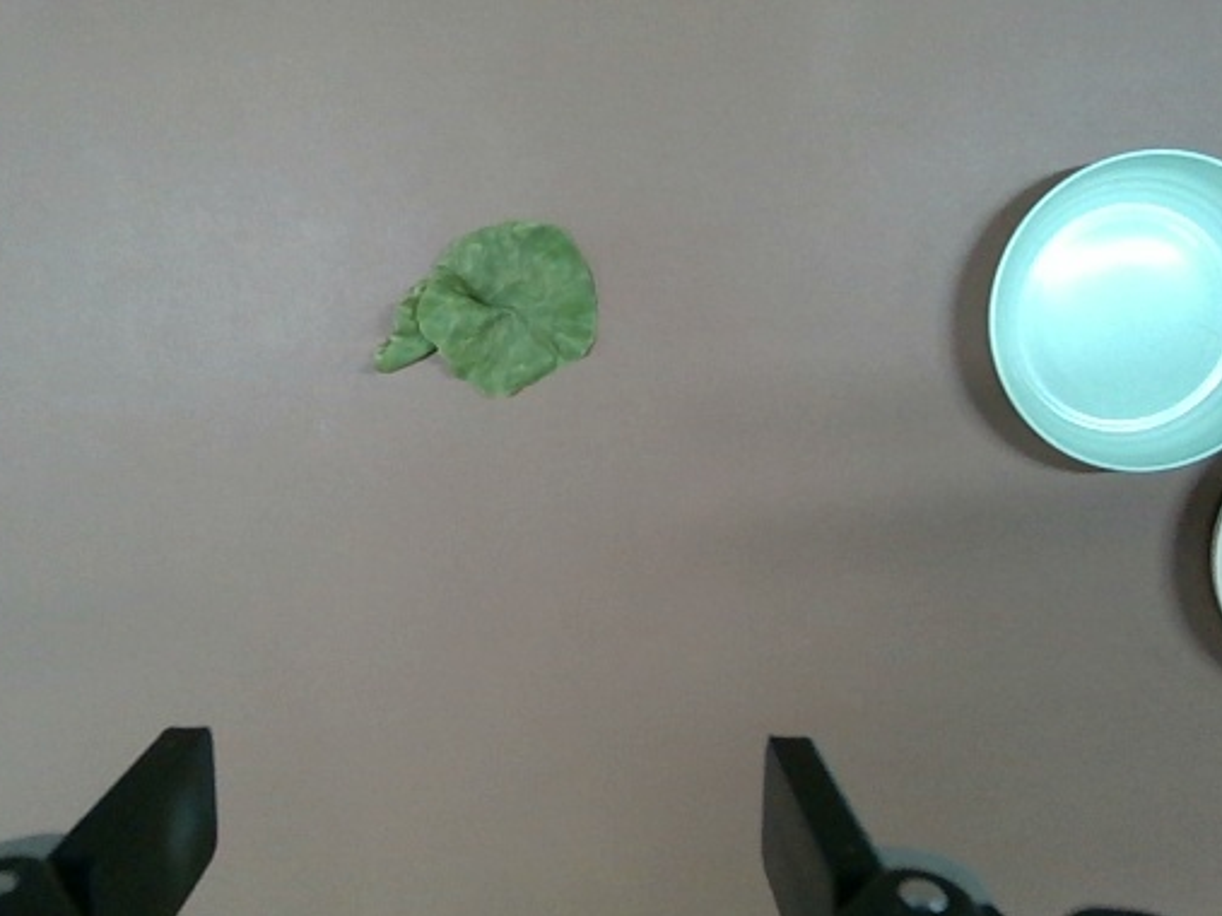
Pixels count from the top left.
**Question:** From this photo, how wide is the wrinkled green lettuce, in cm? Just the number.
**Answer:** 11.7

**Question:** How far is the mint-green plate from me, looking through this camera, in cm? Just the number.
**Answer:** 59.5

